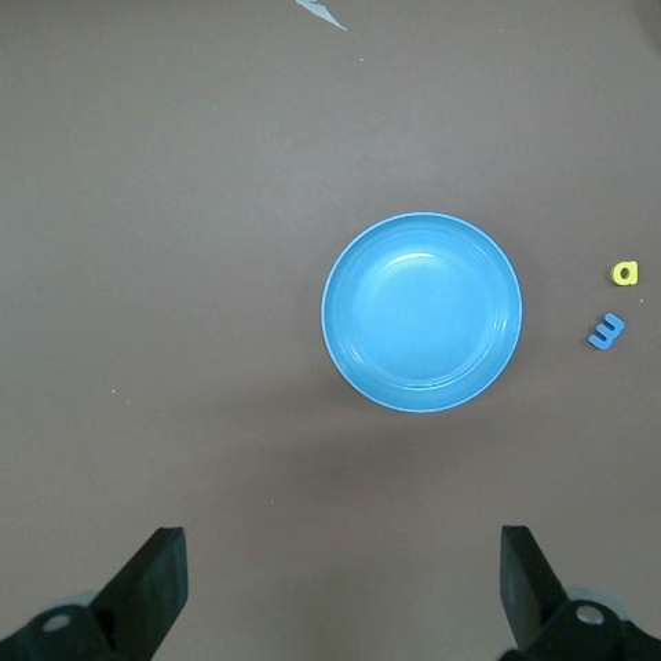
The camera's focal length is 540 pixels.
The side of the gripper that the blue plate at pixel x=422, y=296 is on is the right.
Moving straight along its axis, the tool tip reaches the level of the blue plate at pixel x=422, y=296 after 38.2cm.
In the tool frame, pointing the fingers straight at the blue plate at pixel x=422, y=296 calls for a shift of 5.3cm right and 6.9cm up.
